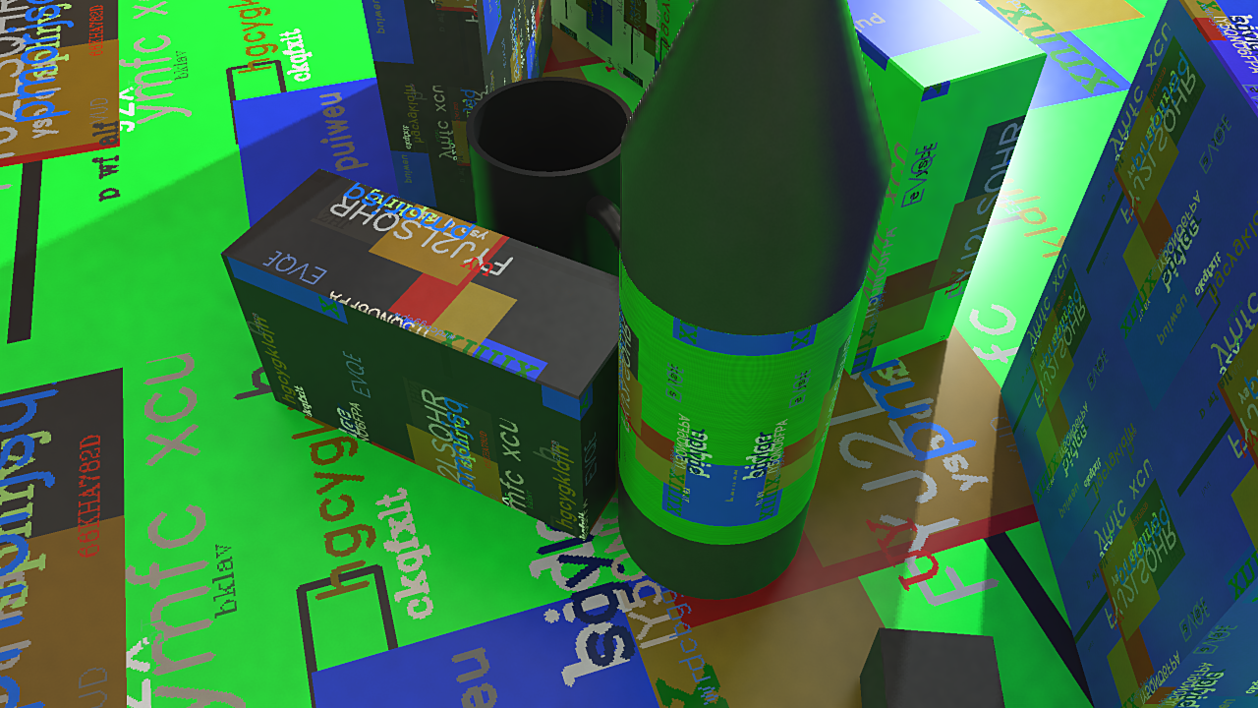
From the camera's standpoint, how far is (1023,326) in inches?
19.93

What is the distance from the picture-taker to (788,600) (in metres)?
0.405

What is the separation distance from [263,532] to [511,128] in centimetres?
20.6

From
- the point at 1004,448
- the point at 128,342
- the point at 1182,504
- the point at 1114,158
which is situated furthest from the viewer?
the point at 128,342

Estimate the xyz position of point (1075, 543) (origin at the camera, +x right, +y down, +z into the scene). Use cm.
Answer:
(17.0, 7.2, 39.5)

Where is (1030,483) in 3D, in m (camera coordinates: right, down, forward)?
(0.170, 0.055, 0.440)

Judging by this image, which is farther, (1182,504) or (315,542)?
(315,542)

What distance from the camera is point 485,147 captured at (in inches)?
18.29

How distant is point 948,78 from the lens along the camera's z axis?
0.373 m

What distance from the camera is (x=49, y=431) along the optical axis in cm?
45.6

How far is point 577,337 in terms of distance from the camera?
1.226 ft

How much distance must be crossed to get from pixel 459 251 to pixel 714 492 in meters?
0.139

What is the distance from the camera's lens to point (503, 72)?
1.738 feet

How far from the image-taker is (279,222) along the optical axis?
414mm

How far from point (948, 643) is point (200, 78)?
0.543 meters

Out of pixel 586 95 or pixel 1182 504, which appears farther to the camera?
pixel 586 95

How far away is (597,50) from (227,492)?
367 millimetres
